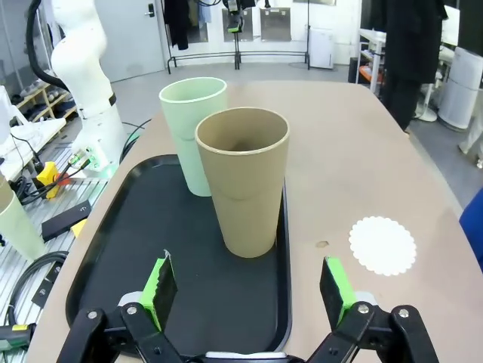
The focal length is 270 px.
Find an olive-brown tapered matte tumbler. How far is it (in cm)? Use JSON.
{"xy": [245, 181], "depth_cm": 22.7}
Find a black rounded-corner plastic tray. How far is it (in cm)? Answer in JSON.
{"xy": [113, 249], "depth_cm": 33.3}
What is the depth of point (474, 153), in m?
1.93
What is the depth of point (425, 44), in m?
1.40
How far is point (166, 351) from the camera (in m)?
0.07
